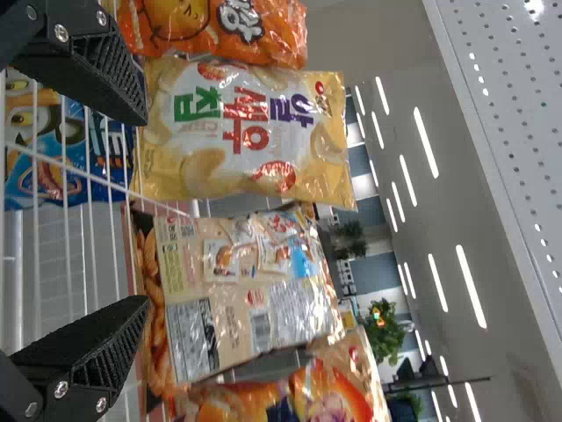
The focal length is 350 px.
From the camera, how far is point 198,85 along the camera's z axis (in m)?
0.36

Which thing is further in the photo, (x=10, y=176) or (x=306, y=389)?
(x=10, y=176)

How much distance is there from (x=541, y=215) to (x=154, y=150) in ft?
1.25

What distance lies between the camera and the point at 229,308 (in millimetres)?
294

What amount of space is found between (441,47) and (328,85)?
12.7cm

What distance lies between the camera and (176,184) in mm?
355

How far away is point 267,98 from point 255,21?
91 mm

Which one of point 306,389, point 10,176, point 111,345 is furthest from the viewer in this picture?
point 10,176

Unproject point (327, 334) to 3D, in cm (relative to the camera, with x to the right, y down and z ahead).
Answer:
(4.2, 12.5, 34.2)

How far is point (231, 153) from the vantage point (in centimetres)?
35.6

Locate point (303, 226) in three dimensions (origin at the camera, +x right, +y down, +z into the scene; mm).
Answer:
(20, 18, 369)

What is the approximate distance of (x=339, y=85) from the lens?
425mm

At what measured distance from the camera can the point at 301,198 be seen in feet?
1.26

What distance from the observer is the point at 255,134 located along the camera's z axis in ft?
1.19

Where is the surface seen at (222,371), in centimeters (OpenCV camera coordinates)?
(-5.3, 13.7, 29.0)

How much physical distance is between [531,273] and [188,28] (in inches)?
16.52

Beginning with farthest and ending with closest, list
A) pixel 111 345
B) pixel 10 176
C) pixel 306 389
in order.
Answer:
pixel 10 176 > pixel 306 389 > pixel 111 345

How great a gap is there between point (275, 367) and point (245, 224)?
137mm

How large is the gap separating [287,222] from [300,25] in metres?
0.24

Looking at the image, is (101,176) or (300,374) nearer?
(300,374)

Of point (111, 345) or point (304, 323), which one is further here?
point (304, 323)

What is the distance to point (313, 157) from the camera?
38.7cm

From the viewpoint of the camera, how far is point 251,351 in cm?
29.8
